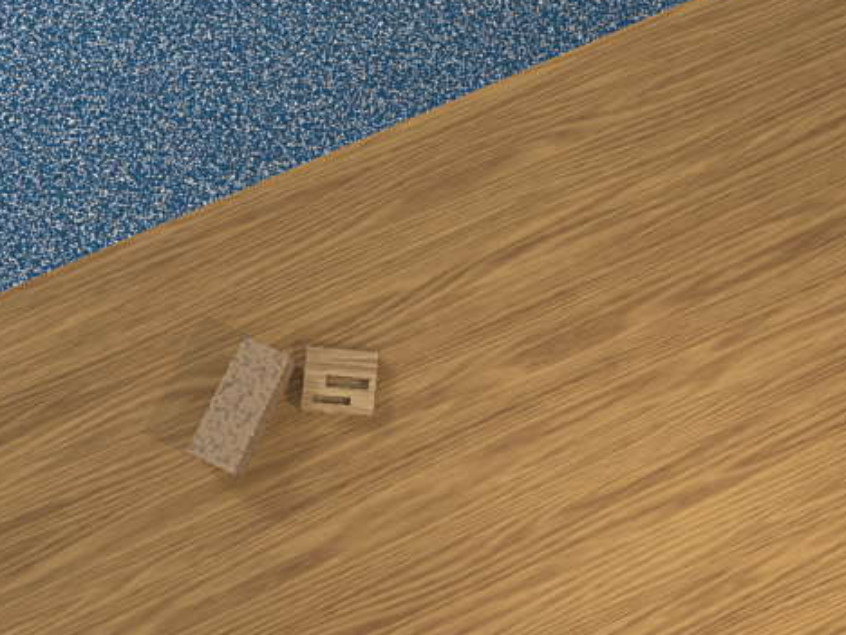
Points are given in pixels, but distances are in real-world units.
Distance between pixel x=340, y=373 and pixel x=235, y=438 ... 11 centimetres
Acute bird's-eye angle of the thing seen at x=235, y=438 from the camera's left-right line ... 66 degrees
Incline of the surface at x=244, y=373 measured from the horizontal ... 0 degrees
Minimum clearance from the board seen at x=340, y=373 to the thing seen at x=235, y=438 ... 1 centimetre
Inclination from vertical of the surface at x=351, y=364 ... 90 degrees
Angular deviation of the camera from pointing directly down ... 16 degrees
